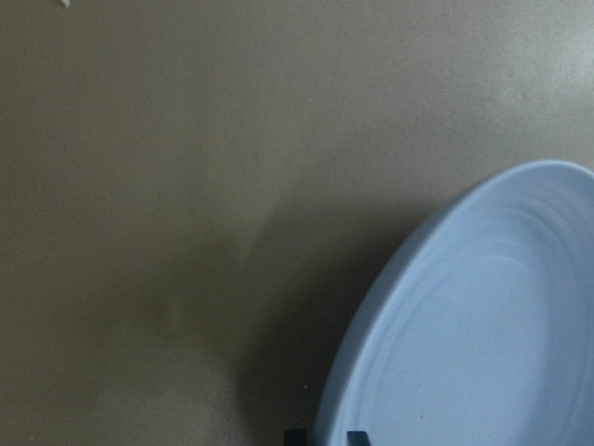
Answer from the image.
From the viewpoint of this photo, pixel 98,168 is 0.142 m away.
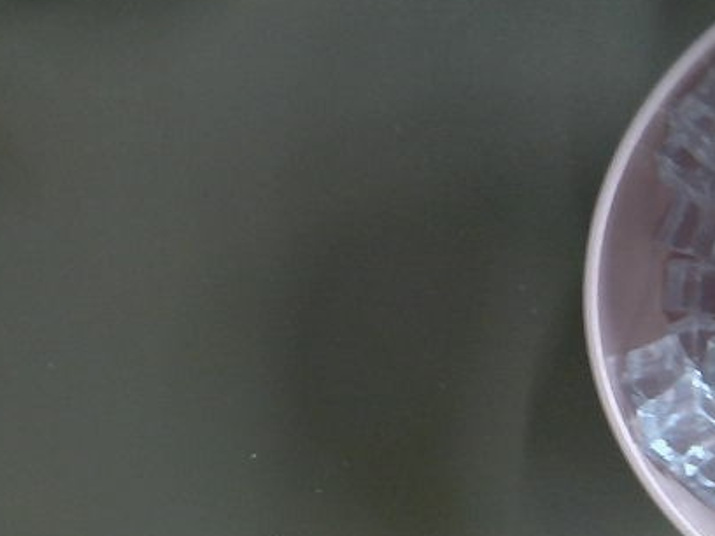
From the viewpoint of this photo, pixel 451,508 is 0.340 m away.
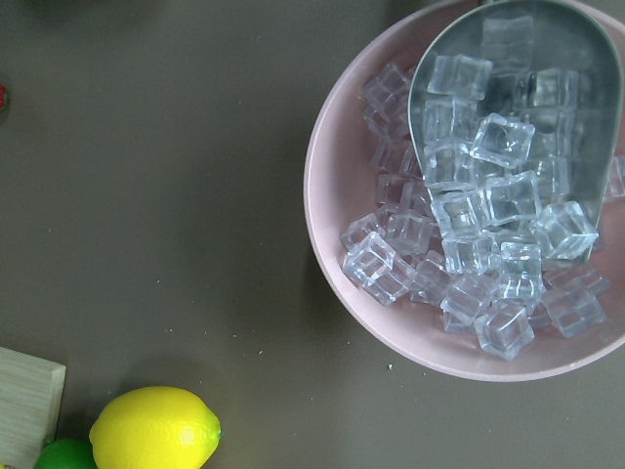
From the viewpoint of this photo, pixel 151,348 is 0.363 m away.
